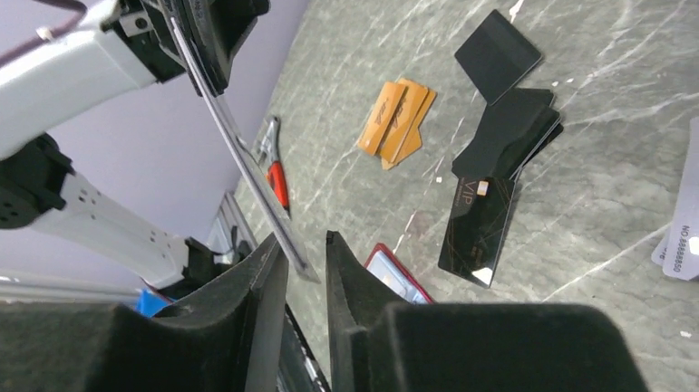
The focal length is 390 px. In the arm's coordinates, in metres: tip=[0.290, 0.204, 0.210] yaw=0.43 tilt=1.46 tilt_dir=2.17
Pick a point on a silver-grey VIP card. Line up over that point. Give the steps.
Silver-grey VIP card: at (681, 257)
Where the gripper would land: (576, 301)
Error right in the image ≈ 0.060 m
Error up in the image ≈ 0.011 m
Image right, in the arm's axes = (cos(yaw), sin(yaw)) = (cos(0.43), sin(0.43)) = (0.909, 0.417)
Image up, in the arm's axes = (-sin(yaw), cos(yaw)) = (-0.417, 0.909)
Move = error right * image right + error up * image up = 0.060 * (0.909, 0.417) + 0.011 * (-0.417, 0.909) = (0.050, 0.035) m
Goal = tip + move = (0.290, 0.204) + (0.050, 0.035) = (0.340, 0.239) m
Length of the move = sqrt(0.050^2 + 0.035^2) = 0.061 m
Lined up already (within 0.02 m)? 0.061 >= 0.02, so no
